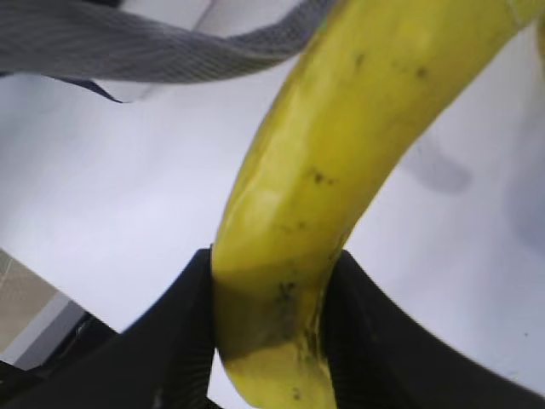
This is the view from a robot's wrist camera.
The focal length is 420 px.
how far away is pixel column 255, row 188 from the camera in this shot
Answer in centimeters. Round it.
9 cm
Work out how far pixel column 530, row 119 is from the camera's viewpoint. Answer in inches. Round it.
8 in
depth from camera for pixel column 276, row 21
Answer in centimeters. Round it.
23 cm
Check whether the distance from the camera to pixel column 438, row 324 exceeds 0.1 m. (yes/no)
yes
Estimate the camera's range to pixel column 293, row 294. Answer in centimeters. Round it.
9 cm
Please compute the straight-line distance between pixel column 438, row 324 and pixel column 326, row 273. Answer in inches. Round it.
7 in
